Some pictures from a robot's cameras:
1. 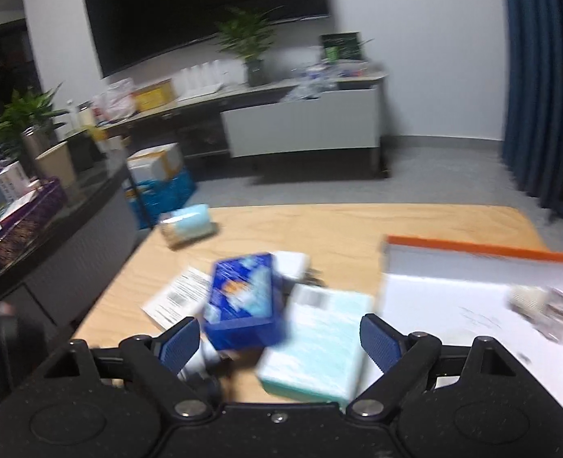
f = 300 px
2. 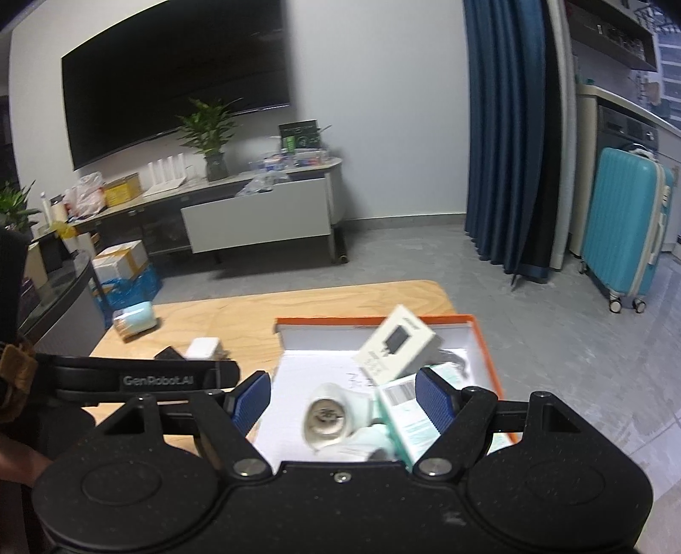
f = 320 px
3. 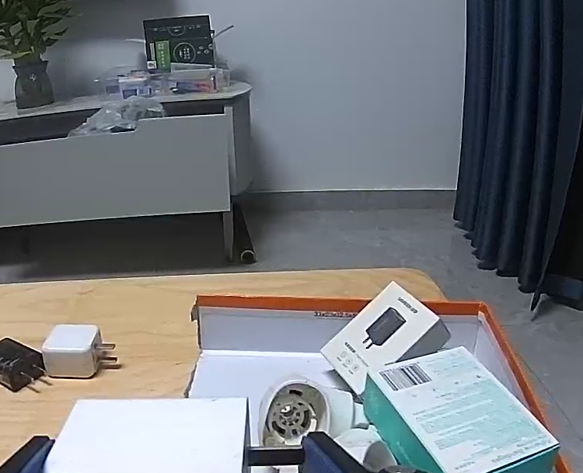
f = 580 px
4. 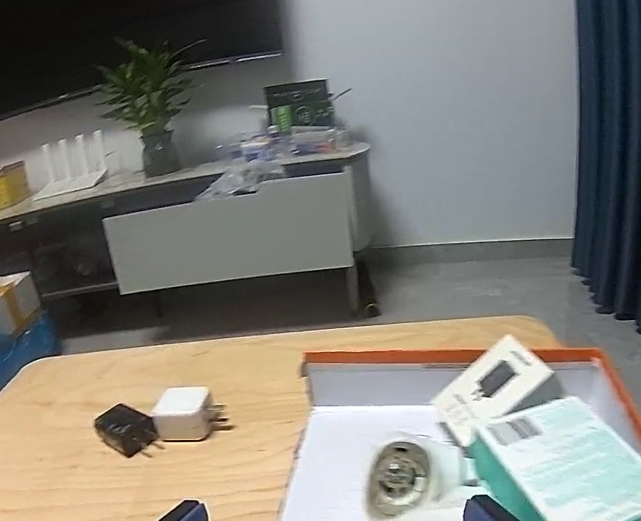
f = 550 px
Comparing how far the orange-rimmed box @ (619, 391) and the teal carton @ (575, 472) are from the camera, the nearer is the teal carton.
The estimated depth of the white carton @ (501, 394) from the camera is 1.1 feet.
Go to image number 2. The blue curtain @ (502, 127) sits 3.3 feet from the camera.
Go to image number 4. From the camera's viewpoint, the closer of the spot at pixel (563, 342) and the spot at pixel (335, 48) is the spot at pixel (563, 342).
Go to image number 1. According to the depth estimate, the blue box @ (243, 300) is 0.7 feet from the camera.
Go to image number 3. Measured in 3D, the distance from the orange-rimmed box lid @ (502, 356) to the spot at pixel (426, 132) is 4.9 feet.
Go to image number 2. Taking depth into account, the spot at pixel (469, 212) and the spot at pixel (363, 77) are 2.8 feet apart.
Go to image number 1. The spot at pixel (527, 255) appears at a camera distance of 0.7 feet.
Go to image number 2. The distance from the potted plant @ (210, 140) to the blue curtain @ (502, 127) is 4.0 feet.
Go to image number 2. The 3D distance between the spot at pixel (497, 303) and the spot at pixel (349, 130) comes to 3.4 feet.
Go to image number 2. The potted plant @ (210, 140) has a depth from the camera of 3.9 feet.
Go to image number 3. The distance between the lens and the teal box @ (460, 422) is 0.9 feet.
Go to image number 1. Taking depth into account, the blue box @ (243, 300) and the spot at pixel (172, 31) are 5.3 feet apart.
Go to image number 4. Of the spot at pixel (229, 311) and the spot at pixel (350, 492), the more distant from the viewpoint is the spot at pixel (229, 311).
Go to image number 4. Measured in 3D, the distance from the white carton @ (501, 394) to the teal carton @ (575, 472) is 0.3 feet.
